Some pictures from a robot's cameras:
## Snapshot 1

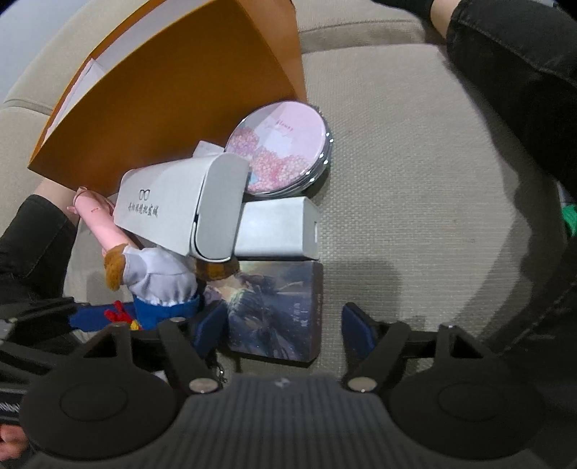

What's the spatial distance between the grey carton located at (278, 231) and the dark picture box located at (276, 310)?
Taking depth into account, the grey carton located at (278, 231) and the dark picture box located at (276, 310) are 4.2cm apart.

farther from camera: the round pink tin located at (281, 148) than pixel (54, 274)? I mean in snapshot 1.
no

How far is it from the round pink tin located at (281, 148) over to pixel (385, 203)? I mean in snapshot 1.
Measured in 3D, the distance from the round pink tin located at (281, 148) to pixel (385, 203) is 7.0cm.

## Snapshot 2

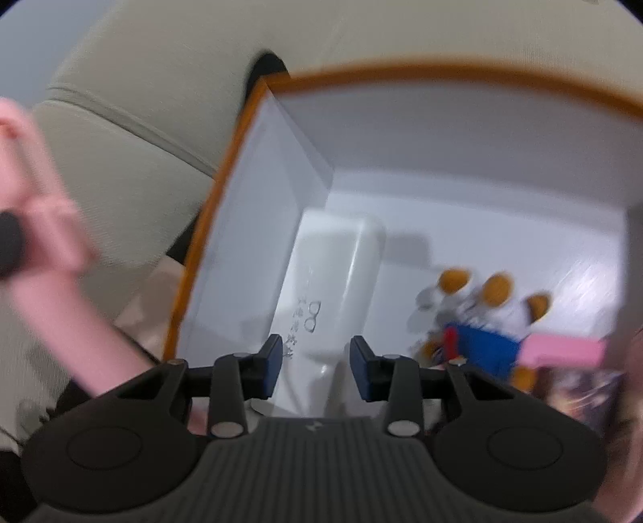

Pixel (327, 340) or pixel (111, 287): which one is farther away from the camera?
Of the two, pixel (327, 340) and pixel (111, 287), the farther is pixel (111, 287).

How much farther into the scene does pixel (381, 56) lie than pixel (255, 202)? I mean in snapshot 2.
Pixel (381, 56) is more remote from the camera than pixel (255, 202) by 9.7cm.

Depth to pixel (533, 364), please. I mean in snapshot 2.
Relative to the camera, pixel (533, 364) sits at a depth of 13.3cm.

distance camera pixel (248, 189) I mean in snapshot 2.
Seen from the camera, pixel (248, 189) lies at a depth of 18.0cm.

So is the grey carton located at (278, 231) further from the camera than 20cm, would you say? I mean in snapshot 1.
no

